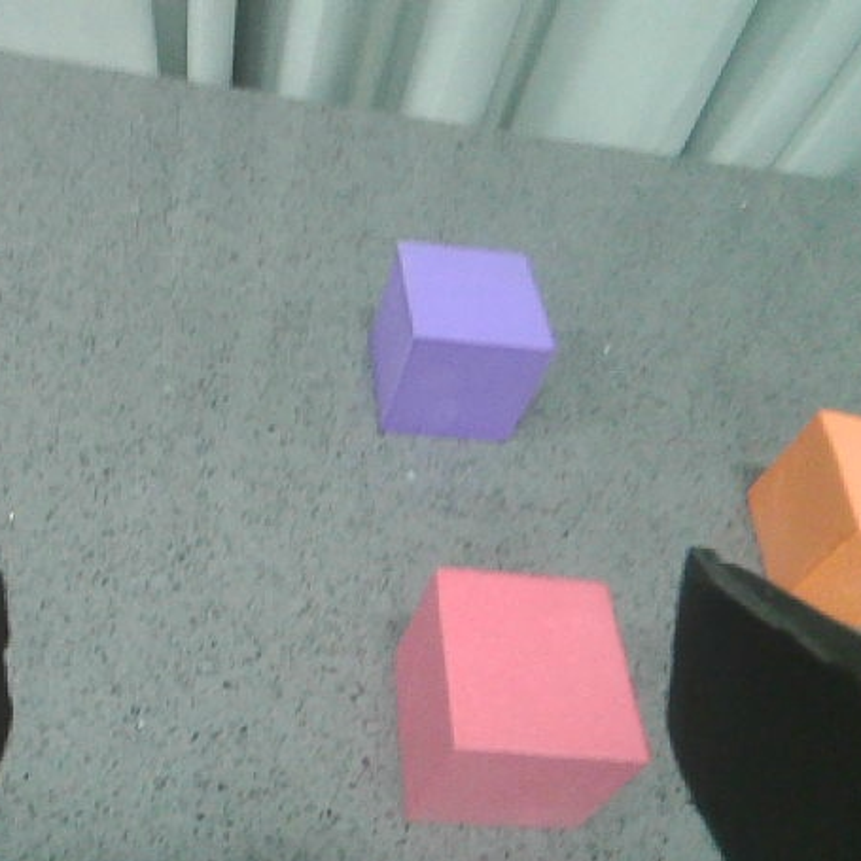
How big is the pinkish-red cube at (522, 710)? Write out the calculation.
True size: about 7.9 cm
Edge pixels: (522, 576), (522, 824)
Size in pixels = 824 - 576 = 248 px
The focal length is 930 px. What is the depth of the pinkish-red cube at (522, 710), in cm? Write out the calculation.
Depth = focal length * true size / size in pixels = 930 * 7.9 / 248 = 29.6 cm
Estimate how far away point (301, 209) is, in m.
0.512
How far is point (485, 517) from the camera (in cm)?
39.1
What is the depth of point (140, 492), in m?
0.367
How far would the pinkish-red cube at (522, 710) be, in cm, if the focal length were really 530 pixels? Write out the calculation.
Depth = focal length * true size / size in pixels = 530 * 7.9 / 248 = 16.9 cm
